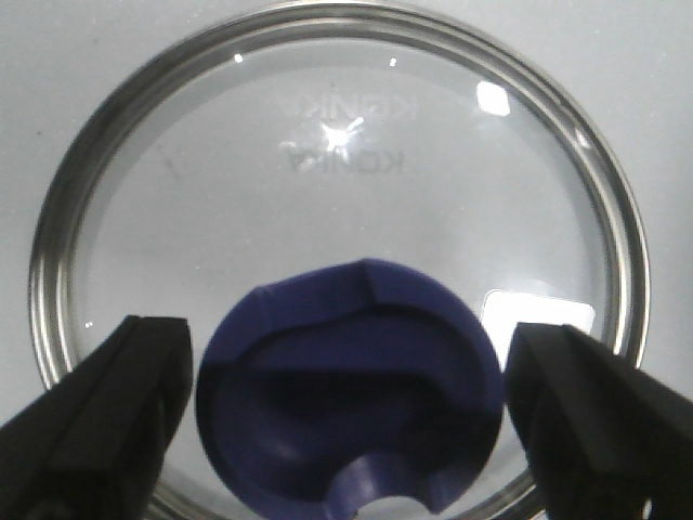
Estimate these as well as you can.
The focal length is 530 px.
- What's the z-distance of the point at [654, 193] from the camera, in mm? Just the number.
= 159
- Tell me the distance between the camera and the point at [397, 480]. Measure in mm. Just the number.
= 113
- Which is nearest the camera out of the point at [332, 410] and the point at [623, 424]?
= point at [623, 424]
- If I'm looking through this camera, how far away is the point at [96, 441], in mm? Just the number.
= 73
- Camera distance of the point at [456, 195], in mm? Just the number.
= 158
- What is the depth value of the point at [140, 102], in mm? Just the number.
= 149
- Taking depth into account, what's the distance between the point at [654, 193] and the point at [140, 102], in mm? Just the number.
= 151
